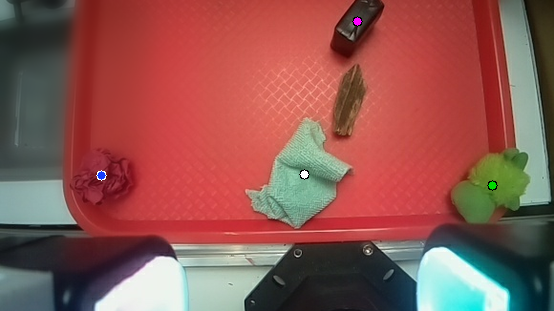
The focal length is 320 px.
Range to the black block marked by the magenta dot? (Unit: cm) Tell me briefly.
It's 25.5 centimetres away.
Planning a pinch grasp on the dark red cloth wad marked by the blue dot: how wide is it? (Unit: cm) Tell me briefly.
Around 4.7 centimetres across.
